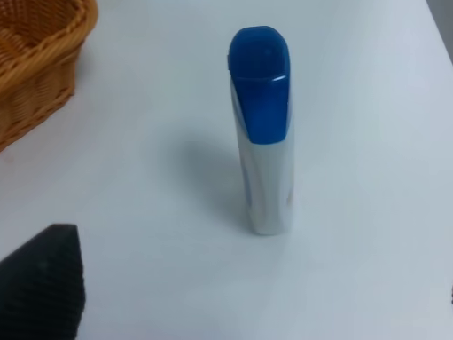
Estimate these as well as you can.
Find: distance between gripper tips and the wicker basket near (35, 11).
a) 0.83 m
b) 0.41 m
b) 0.41 m
